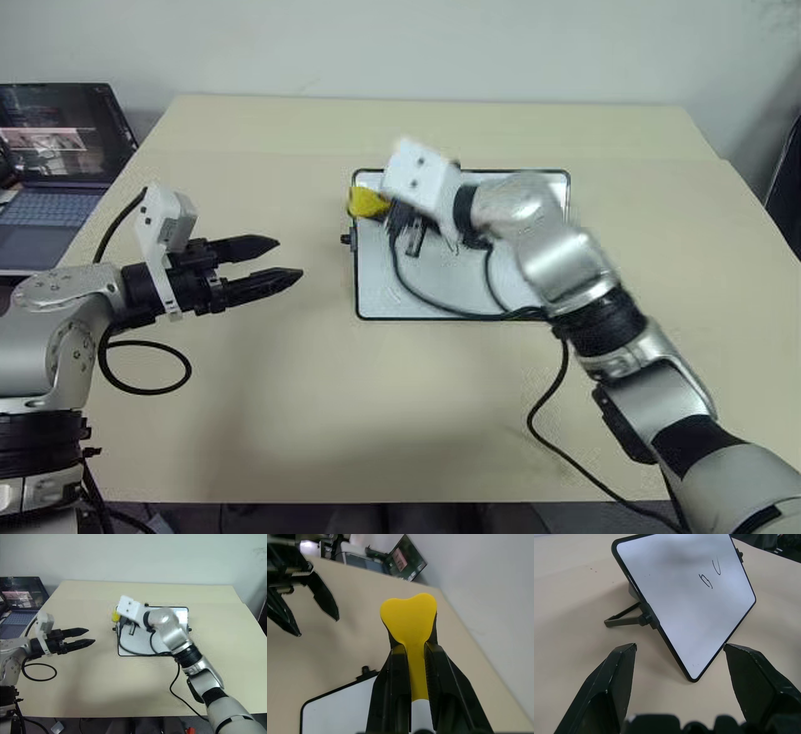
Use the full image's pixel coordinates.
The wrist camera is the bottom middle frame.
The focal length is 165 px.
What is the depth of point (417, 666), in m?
0.098
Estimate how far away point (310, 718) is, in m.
0.225
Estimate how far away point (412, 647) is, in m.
0.099
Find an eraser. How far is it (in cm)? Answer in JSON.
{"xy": [408, 617], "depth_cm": 10.0}
